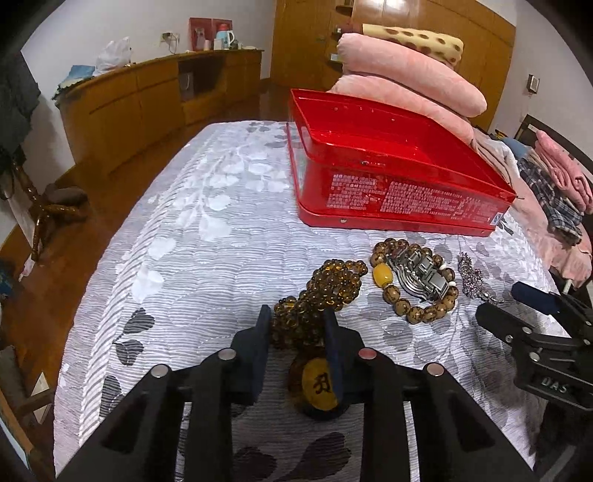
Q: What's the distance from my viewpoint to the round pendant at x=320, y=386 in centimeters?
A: 9.6
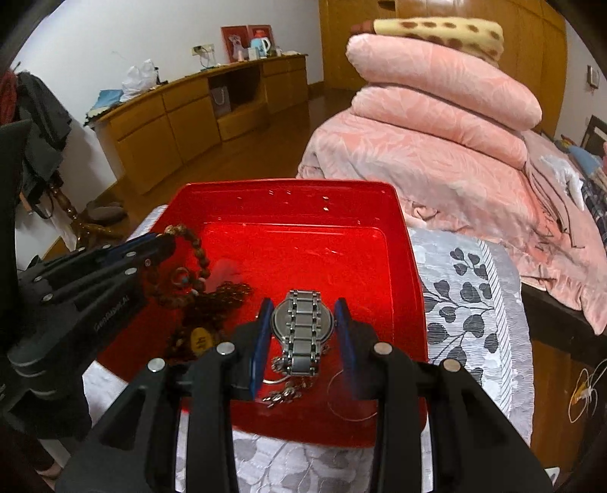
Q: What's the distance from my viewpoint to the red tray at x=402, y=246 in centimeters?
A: 18.9
